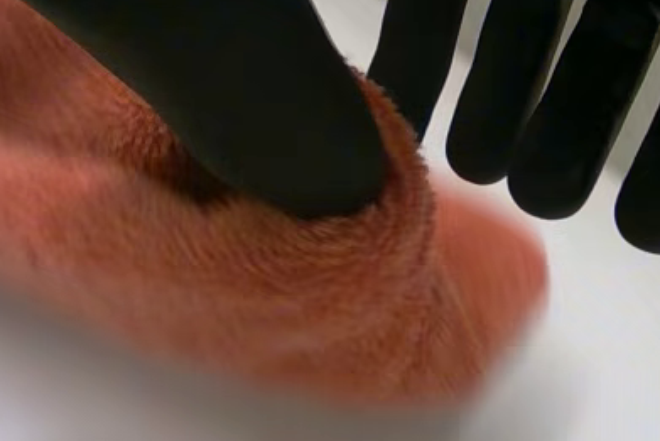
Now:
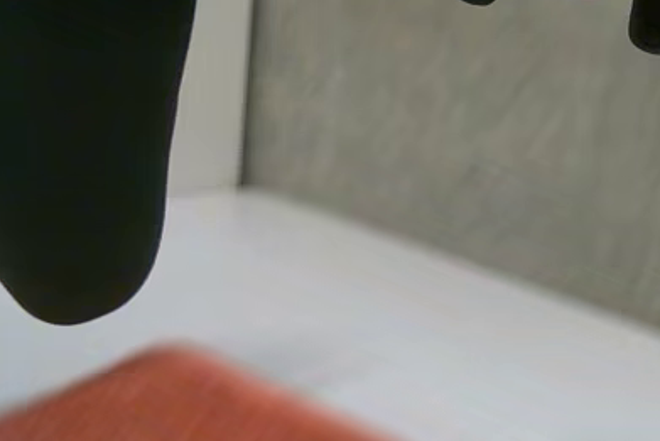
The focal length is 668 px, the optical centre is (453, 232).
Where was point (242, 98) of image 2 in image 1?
out of view
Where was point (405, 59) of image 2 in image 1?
out of view
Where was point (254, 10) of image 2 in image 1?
out of view
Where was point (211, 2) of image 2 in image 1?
out of view
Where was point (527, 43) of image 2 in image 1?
out of view
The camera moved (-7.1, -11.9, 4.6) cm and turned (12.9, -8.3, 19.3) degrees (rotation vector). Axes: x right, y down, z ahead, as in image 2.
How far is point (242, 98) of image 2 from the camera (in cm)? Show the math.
Match in image 1: out of view, so can't triangulate
Depth ~ 88.4 cm
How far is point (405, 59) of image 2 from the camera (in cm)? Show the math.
Match in image 1: out of view, so can't triangulate
Depth ~ 75.1 cm
